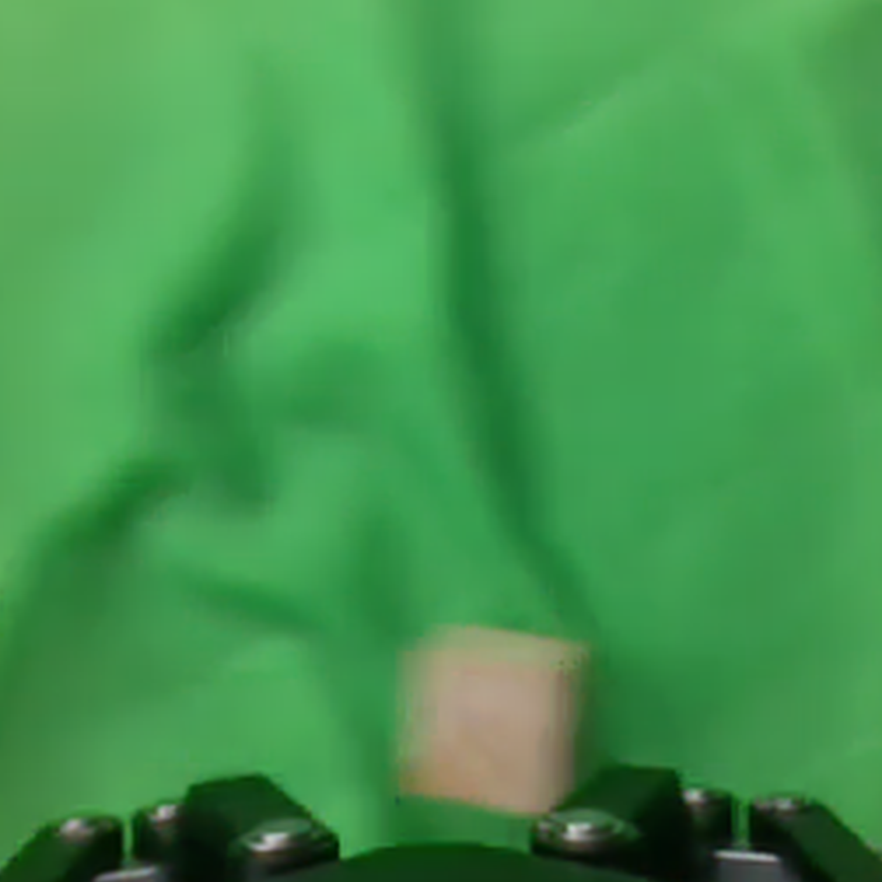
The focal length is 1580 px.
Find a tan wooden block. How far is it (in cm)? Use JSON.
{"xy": [495, 684], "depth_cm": 33.0}
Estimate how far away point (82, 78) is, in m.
0.360
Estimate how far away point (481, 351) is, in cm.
35.4
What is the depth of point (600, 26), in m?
0.350
